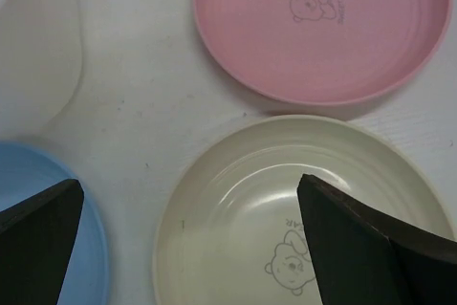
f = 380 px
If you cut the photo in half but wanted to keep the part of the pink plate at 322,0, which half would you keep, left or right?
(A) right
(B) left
(A) right
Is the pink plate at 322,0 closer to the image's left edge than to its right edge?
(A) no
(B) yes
(A) no
